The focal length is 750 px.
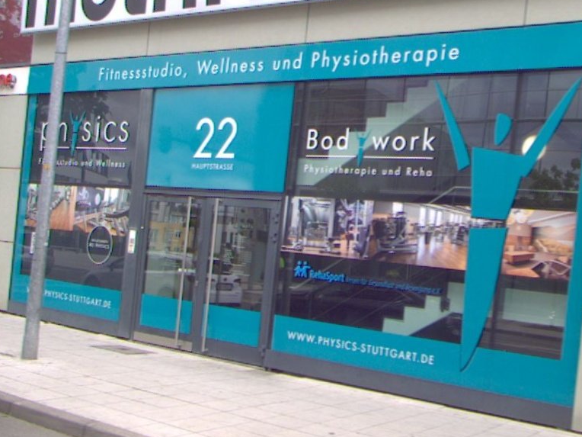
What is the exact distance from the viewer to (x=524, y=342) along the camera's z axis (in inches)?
552

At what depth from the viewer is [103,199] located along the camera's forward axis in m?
12.3

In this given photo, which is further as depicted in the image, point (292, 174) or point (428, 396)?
point (292, 174)

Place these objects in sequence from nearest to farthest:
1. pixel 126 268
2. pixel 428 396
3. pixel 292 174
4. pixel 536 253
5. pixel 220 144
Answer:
pixel 536 253 < pixel 428 396 < pixel 292 174 < pixel 220 144 < pixel 126 268

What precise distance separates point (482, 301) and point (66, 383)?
452 cm

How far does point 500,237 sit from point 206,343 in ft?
14.5

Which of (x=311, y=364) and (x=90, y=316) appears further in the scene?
(x=90, y=316)

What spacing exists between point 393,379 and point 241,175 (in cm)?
355

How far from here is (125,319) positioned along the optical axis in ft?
38.1

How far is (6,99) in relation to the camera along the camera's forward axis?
14.0 metres

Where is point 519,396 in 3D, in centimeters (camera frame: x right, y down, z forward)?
(247, 185, 782)

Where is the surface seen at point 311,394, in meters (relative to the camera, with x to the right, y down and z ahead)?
(0.24, 1.94, 8.51)

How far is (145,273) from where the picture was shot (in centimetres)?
1154

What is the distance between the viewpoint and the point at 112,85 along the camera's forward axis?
12299 mm

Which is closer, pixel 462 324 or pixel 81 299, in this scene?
pixel 462 324

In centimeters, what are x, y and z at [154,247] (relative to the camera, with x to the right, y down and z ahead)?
(-210, 45, 1199)

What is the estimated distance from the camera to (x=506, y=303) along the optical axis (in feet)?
27.4

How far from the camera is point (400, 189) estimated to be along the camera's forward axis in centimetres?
1136

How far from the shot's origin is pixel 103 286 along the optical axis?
12000 millimetres

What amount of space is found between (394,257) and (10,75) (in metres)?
8.41

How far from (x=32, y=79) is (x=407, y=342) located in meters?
8.34

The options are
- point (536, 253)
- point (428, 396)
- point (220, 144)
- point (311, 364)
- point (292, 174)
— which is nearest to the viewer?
point (536, 253)

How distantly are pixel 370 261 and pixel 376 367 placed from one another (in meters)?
1.24
